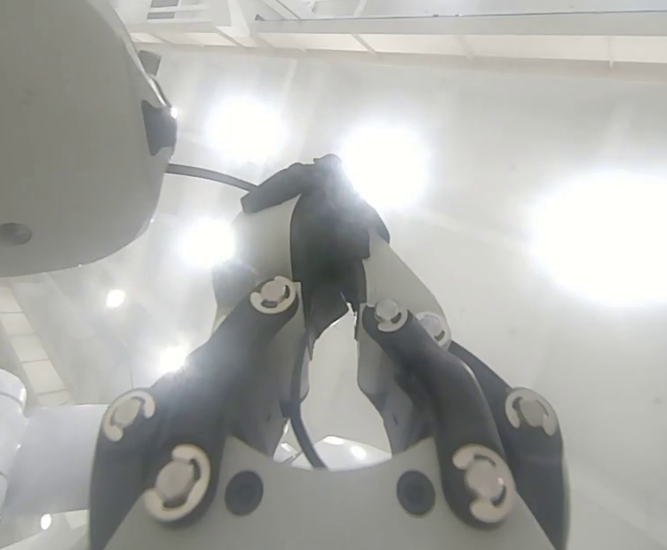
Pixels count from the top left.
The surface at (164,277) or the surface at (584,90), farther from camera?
surface at (164,277)
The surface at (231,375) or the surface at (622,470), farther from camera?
surface at (622,470)
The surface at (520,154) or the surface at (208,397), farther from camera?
surface at (520,154)
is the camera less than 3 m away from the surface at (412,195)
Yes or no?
no
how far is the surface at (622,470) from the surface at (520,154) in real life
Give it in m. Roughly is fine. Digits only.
3.6
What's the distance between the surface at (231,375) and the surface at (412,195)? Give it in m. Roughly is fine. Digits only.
5.0
